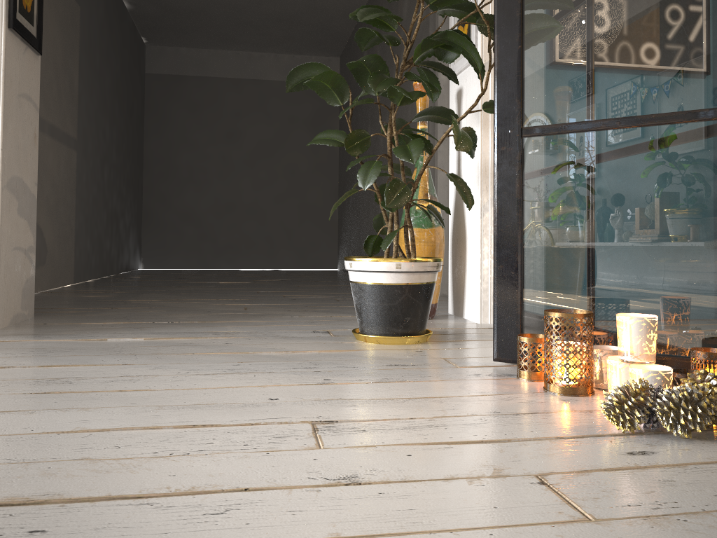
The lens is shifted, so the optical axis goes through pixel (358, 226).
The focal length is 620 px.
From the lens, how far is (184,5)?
6.91 meters

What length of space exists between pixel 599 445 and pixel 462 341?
3.77 feet

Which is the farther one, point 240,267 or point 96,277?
point 240,267

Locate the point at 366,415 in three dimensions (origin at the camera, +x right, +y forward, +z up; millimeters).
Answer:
(16, 1224, -374)

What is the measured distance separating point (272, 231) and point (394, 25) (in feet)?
21.2

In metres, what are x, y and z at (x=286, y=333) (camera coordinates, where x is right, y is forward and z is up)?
(-0.27, 2.35, -0.41)

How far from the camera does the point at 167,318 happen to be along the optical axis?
2.79m

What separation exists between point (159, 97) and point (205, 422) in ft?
25.8

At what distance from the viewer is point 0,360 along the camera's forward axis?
1758 millimetres

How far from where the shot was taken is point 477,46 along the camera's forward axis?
278 centimetres

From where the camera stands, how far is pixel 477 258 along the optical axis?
8.99 ft

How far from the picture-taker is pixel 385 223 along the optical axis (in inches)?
97.5

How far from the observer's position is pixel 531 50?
5.70 feet

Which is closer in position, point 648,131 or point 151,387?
point 151,387

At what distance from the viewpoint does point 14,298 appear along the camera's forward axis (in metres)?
2.55

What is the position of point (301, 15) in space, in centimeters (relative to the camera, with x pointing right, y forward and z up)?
(-66, 717, 245)

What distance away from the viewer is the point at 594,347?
151 cm

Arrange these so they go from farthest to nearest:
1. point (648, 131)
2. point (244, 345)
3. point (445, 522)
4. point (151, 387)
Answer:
point (244, 345), point (648, 131), point (151, 387), point (445, 522)

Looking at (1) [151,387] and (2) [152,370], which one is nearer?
(1) [151,387]

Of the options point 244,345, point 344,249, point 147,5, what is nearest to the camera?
point 244,345

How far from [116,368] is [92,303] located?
1.96 m

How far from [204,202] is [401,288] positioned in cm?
671

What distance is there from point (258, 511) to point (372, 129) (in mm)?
5781
